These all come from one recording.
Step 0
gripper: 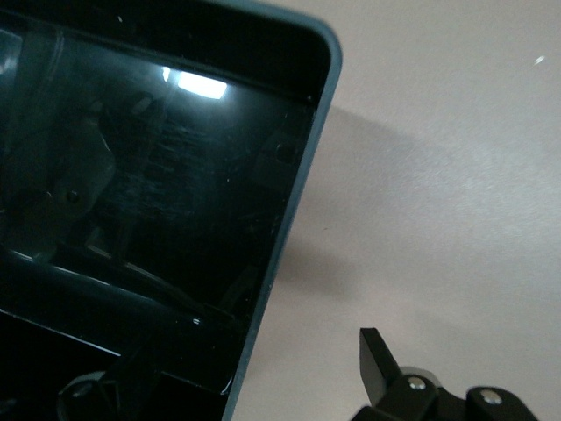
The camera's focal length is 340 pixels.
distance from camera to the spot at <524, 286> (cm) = 20.8
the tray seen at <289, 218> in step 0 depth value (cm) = 12.7
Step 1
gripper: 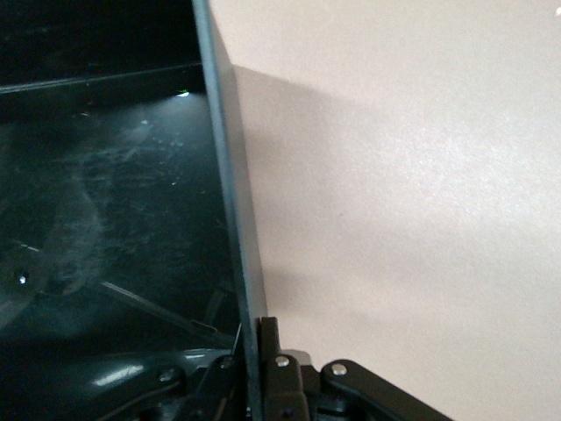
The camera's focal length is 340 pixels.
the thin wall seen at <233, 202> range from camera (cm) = 10.6
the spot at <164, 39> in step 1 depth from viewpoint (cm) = 15.5
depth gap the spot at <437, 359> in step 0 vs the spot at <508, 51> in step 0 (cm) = 3.5
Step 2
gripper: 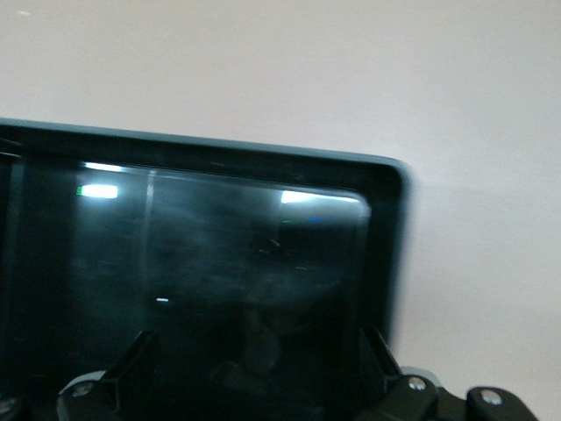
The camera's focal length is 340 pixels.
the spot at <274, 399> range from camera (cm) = 26.4
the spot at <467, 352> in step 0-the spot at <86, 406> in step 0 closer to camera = spot at <86, 406> in step 0
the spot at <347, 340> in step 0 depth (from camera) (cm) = 22.9
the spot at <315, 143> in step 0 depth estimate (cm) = 11.6
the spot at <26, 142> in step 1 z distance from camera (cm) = 19.7
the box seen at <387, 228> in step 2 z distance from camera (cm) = 25.8
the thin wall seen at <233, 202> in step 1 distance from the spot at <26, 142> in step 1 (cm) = 16.7
